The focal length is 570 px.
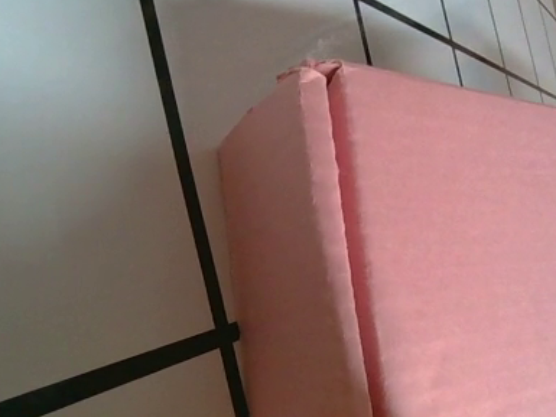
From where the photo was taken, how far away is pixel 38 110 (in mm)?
100

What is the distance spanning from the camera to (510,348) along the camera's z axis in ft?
0.362

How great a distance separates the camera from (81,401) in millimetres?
93

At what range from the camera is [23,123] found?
0.098 m

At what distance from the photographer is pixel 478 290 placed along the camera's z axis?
11.0cm

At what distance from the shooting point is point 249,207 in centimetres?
11.9

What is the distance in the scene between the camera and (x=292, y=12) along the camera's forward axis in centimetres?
17.2

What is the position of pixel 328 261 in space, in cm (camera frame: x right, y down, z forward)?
(0.9, 0.9, 9.6)

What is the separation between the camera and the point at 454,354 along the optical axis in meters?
0.102

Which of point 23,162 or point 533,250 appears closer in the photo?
point 23,162

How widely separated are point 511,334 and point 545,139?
5.2 cm

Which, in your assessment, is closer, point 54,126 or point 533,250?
point 54,126

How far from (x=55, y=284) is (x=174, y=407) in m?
0.031

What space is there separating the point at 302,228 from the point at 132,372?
3.9 cm

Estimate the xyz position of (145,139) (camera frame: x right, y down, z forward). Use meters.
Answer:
(-0.026, -0.013, 0.116)

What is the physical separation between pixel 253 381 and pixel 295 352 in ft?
0.060

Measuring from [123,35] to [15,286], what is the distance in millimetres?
55

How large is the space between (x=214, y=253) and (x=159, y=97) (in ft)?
0.112

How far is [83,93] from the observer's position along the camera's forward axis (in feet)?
0.354

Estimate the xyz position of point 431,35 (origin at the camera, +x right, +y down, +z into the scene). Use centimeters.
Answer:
(7.2, -8.1, 26.5)
